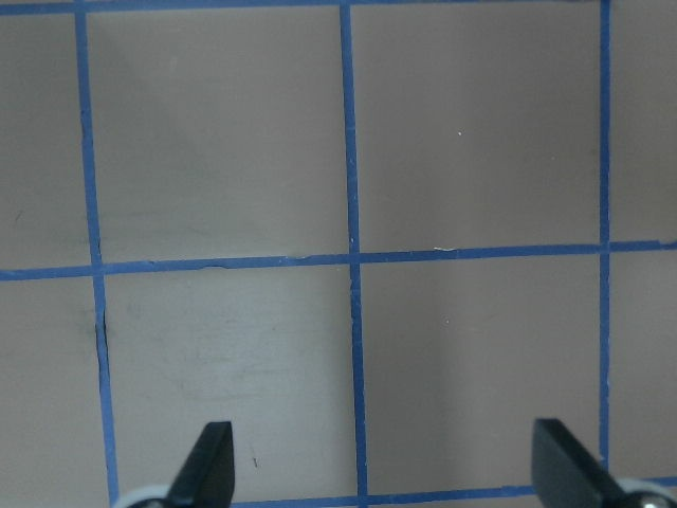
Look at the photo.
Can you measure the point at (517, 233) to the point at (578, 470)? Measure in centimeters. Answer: Somewhere around 37.5 cm.
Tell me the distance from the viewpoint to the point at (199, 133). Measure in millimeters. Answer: Somewhere near 452 mm.
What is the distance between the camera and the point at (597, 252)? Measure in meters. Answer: I'd estimate 0.471 m.
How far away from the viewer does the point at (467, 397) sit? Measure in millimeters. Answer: About 476 mm.
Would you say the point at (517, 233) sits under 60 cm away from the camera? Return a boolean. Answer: true
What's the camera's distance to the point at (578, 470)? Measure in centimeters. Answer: Maybe 11.7 cm.
